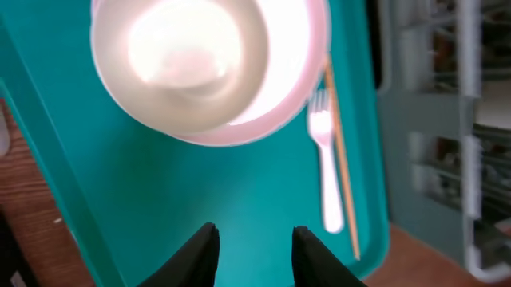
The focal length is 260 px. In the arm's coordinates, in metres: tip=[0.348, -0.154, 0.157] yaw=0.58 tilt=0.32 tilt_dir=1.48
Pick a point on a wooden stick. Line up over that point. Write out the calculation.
Wooden stick: at (329, 75)
Going straight down, the gripper lands at: (221, 145)
Offset right in the picture ~ 0.104 m
Offset up in the picture ~ 0.067 m
Picture right, in the arm's axes = (cos(yaw), sin(yaw)) = (cos(0.58), sin(0.58)) = (0.836, 0.548)
Picture up, in the arm's axes = (-sin(yaw), cos(yaw)) = (-0.548, 0.836)
Move = offset right * picture right + offset up * picture up = 0.104 * (0.836, 0.548) + 0.067 * (-0.548, 0.836) = (0.050, 0.113) m
Target = tip + move = (0.348, -0.154) + (0.050, 0.113) = (0.398, -0.041) m
Distance to move = sqrt(0.050**2 + 0.113**2) = 0.124 m
Lined up already (within 0.02 m)? 0.124 >= 0.02, so no
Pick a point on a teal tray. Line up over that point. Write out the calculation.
Teal tray: at (142, 184)
Going straight down, the gripper lands at: (221, 145)
Offset right in the picture ~ -0.073 m
Offset up in the picture ~ -0.036 m
Picture right, in the arm's axes = (cos(yaw), sin(yaw)) = (cos(0.58), sin(0.58)) = (0.836, 0.548)
Picture up, in the arm's axes = (-sin(yaw), cos(yaw)) = (-0.548, 0.836)
Move = offset right * picture right + offset up * picture up = -0.073 * (0.836, 0.548) + (-0.036) * (-0.548, 0.836) = (-0.041, -0.070) m
Target = tip + move = (0.348, -0.154) + (-0.041, -0.070) = (0.307, -0.224) m
Distance to move = sqrt((-0.041)**2 + (-0.070)**2) = 0.081 m
Lined up already (within 0.02 m)? 0.081 >= 0.02, so no
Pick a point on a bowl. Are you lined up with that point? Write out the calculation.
Bowl: at (180, 49)
Going straight down, the gripper lands at: (221, 145)
Offset right in the picture ~ -0.034 m
Offset up in the picture ~ 0.085 m
Picture right, in the arm's axes = (cos(yaw), sin(yaw)) = (cos(0.58), sin(0.58)) = (0.836, 0.548)
Picture up, in the arm's axes = (-sin(yaw), cos(yaw)) = (-0.548, 0.836)
Move = offset right * picture right + offset up * picture up = -0.034 * (0.836, 0.548) + 0.085 * (-0.548, 0.836) = (-0.075, 0.052) m
Target = tip + move = (0.348, -0.154) + (-0.075, 0.052) = (0.273, -0.102) m
Distance to move = sqrt((-0.075)**2 + 0.052**2) = 0.091 m
Lined up (within 0.02 m)? 0.091 >= 0.02, so no
